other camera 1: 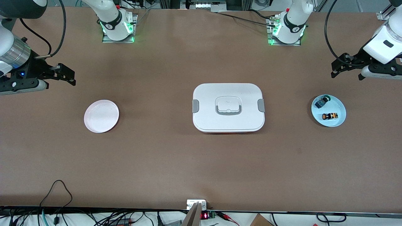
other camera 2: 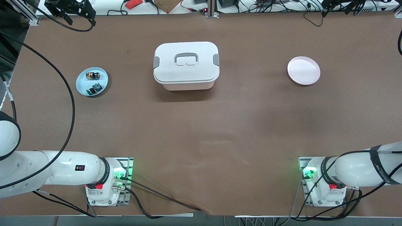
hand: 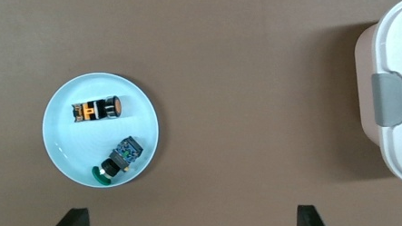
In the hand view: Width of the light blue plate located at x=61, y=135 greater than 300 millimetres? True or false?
false
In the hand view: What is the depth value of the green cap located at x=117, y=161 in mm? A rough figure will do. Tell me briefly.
547 millimetres, roughly.
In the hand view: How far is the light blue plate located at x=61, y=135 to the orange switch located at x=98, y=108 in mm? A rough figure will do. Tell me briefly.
I get 98 millimetres.
